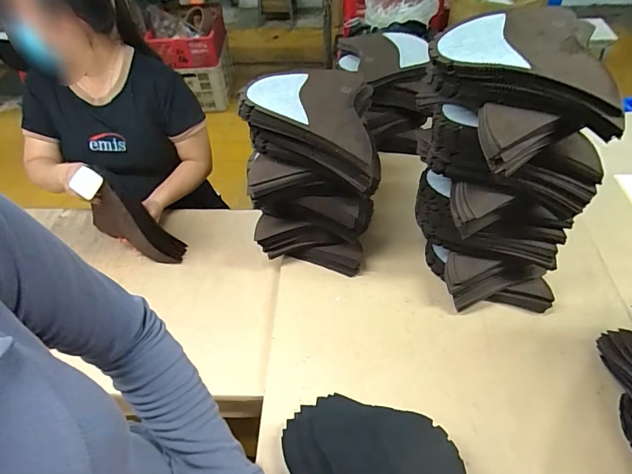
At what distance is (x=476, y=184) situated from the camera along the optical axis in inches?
25.92

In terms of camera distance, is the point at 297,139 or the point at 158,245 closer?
the point at 297,139

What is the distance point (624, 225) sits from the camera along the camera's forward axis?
0.957 meters

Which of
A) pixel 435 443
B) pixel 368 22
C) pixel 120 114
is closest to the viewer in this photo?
pixel 435 443

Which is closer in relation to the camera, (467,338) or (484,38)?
(484,38)

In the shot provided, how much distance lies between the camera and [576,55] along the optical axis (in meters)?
0.541

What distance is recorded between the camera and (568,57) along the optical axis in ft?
1.771

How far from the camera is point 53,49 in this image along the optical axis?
0.951 metres

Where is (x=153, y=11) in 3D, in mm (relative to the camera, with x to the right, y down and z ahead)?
(-858, -1181, 2281)

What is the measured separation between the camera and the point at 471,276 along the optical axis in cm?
77.2

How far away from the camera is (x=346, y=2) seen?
7.037ft

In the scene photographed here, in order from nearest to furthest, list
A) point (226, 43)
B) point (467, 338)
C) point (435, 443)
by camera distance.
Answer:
point (435, 443), point (467, 338), point (226, 43)

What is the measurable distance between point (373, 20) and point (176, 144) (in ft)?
4.321

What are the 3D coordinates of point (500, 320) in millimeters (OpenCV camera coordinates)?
(371, 169, 793)

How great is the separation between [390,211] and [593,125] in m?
0.536

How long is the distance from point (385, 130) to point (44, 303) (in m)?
0.952

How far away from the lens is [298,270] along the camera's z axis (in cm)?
90.8

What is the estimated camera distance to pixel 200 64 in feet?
7.229

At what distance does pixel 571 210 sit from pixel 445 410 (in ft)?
1.287

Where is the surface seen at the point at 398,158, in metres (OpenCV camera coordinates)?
(0.235, -0.215, 1.160)

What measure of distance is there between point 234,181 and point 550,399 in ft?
5.370

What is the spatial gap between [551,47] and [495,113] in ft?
0.378

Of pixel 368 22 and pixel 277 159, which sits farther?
pixel 368 22
